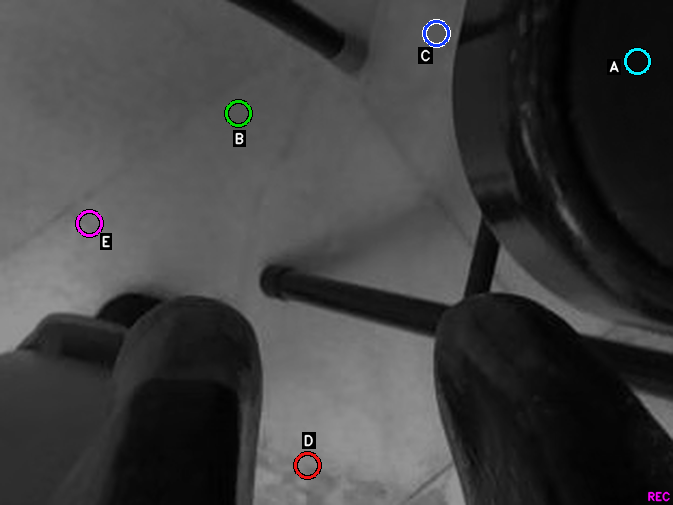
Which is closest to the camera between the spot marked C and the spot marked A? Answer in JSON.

{"answer": "spot marked A"}

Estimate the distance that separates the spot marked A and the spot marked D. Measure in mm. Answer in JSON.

{"answer_mm": 459}

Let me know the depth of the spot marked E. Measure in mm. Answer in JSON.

{"answer_mm": 590}

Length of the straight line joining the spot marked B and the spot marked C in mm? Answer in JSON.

{"answer_mm": 151}

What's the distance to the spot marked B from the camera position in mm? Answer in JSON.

{"answer_mm": 604}

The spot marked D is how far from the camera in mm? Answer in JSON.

{"answer_mm": 623}

